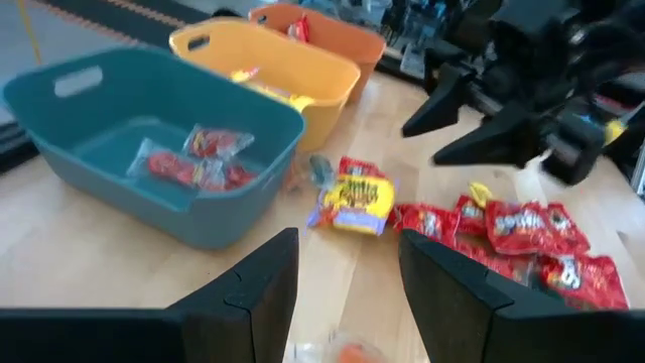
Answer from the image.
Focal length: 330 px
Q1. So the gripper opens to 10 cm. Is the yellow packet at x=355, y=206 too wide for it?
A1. No.

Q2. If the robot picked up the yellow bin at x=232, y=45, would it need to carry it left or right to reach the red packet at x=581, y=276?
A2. Right.

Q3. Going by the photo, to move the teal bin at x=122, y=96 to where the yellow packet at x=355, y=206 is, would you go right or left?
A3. Right.

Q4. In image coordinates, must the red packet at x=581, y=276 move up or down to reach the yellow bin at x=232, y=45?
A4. Up.

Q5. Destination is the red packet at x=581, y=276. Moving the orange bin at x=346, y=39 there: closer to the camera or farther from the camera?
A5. Closer.

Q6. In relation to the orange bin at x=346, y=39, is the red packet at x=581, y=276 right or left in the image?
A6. Right.

